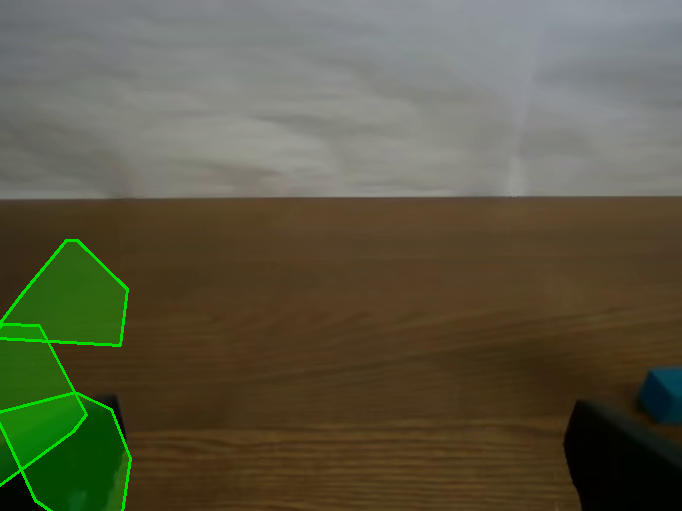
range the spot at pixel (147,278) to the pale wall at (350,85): 33.1cm
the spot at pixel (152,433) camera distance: 30.2cm
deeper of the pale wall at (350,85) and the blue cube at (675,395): the pale wall
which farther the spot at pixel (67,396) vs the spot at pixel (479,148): the spot at pixel (479,148)
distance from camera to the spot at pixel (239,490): 26.9cm
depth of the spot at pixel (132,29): 52.6cm
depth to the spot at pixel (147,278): 46.1cm
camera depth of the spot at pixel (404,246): 52.7cm
